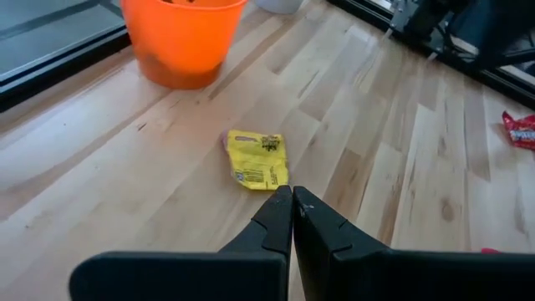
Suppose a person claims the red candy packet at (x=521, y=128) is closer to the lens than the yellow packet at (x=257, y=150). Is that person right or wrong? wrong
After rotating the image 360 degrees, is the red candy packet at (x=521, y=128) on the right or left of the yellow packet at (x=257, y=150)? right
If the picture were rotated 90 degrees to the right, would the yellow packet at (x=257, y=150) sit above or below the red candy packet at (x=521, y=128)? above
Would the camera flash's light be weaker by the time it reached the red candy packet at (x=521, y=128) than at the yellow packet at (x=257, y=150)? yes
